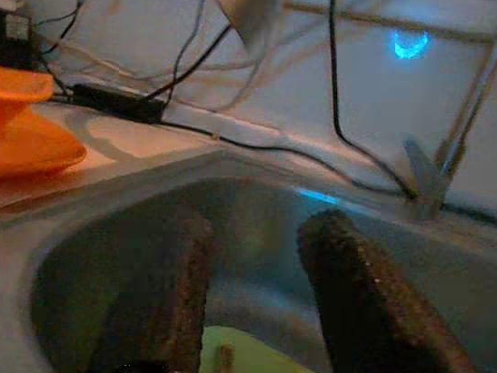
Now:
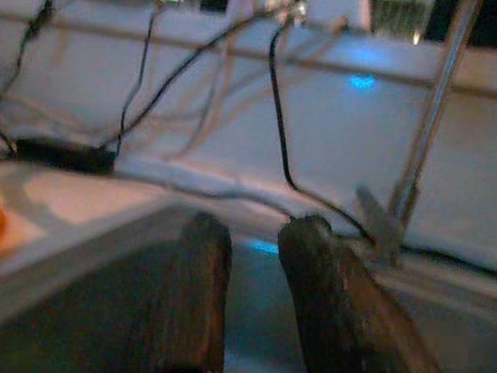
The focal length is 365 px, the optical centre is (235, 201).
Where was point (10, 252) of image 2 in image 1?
[86, 170]
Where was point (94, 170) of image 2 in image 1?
[144, 117]
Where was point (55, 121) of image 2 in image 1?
[108, 70]
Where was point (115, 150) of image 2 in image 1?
[165, 99]
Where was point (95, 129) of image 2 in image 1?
[148, 79]
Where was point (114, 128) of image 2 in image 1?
[167, 78]
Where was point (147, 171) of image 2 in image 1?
[195, 121]
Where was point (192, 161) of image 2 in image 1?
[239, 113]
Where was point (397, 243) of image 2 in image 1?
[440, 196]
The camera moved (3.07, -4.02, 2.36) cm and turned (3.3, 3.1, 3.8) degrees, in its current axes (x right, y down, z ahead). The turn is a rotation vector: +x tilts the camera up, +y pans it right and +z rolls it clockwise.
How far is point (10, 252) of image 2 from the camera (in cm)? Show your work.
Match in image 1: (86, 170)
Lens distortion: small
Corrected for the turn = (86, 170) rotated by (-3.3, -3.1, -3.8) degrees = (62, 201)
Shift in x = 62 - 10 = 52 px
Pixels from centre = 62 - 235 = -173 px
Depth = (focal length * move right - pixels from centre * move ahead) / shift = (365 * 3.07 - (-173) * 2.36) / 52 = (1120.55 - (-408.28)) / 52 = 1528.83 / 52 = 29.4 cm
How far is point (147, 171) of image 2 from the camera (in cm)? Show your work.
Match in image 1: (195, 121)
Lens distortion: small
Corrected for the turn = (195, 121) rotated by (-3.3, -3.1, -3.8) degrees = (171, 146)
Shift in y = 146 - 171 = -25 px
Pixels from centre = 146 - 201 = -55 px
Depth = (focal length * move down - pixels from centre * move ahead) / shift = (365 * (-4.02) - (-55) * 2.36) / (-25) = (-1467.3 - (-129.8)) / (-25) = -1337.5 / (-25) = 53.5 cm
